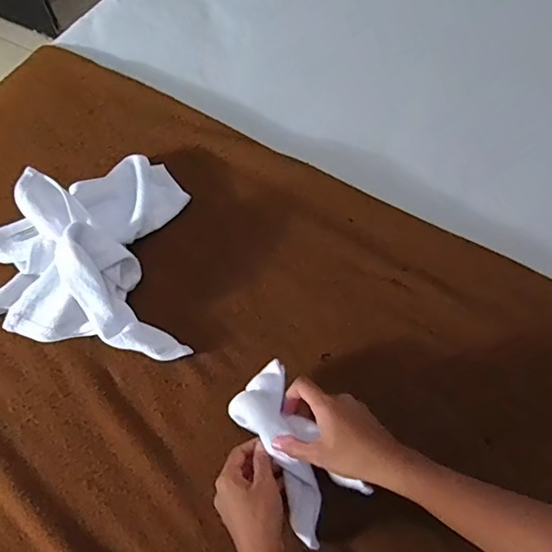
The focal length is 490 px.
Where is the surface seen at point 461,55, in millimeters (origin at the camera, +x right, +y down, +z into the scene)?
(385, -455, 1069)

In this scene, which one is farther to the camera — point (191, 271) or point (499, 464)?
point (191, 271)

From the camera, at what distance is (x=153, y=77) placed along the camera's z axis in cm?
82.1

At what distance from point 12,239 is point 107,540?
1.270 ft

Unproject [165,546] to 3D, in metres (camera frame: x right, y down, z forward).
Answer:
(-0.116, 0.282, 0.493)

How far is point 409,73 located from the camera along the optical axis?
1.05 meters

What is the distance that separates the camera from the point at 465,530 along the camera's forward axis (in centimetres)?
40.7

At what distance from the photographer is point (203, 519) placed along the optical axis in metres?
0.50

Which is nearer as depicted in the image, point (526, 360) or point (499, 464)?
point (499, 464)

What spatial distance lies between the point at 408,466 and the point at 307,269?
27.0cm

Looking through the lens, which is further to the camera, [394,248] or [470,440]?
[394,248]

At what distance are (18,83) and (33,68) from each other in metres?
0.04

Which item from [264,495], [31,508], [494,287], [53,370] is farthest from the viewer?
[494,287]

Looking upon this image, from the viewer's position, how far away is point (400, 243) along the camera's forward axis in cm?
65.2

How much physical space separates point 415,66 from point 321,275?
25.53 inches

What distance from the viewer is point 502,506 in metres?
0.40

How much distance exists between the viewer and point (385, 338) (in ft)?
1.93

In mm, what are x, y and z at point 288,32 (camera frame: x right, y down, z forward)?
(22, -451, 944)

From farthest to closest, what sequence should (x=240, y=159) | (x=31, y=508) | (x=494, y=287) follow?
(x=240, y=159), (x=494, y=287), (x=31, y=508)

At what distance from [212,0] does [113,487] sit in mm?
841

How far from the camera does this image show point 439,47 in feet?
3.49

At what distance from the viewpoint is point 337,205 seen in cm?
66.9

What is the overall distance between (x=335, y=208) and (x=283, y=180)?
8.0cm
